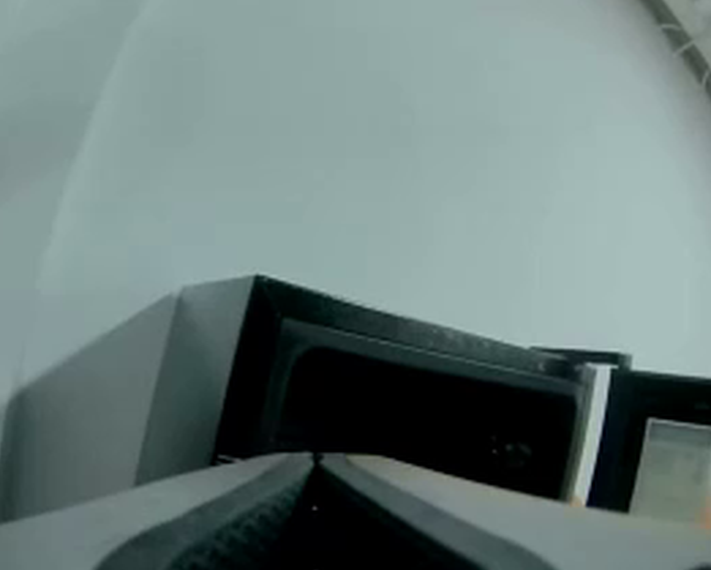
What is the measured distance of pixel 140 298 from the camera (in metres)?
0.480

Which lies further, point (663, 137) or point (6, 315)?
point (663, 137)

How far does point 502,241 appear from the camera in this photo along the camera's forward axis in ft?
2.753

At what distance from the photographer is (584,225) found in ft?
3.320

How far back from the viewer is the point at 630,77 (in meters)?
1.270

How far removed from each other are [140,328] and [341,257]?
1.033 feet

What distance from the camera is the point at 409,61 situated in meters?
0.736

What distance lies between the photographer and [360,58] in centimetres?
67.4

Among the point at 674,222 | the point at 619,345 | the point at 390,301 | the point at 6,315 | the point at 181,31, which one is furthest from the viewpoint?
the point at 674,222

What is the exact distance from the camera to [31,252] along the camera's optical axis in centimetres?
38.2

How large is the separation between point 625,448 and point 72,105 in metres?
0.706

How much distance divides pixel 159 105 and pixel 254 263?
0.260 meters

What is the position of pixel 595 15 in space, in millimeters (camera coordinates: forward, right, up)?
(1188, 874, 922)

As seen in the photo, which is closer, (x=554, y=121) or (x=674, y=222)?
(x=554, y=121)

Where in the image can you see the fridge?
(409, 394)

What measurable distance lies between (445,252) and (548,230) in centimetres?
34.3

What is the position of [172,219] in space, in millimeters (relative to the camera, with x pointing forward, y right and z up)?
(503, -240, 85)

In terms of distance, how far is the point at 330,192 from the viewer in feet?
2.071
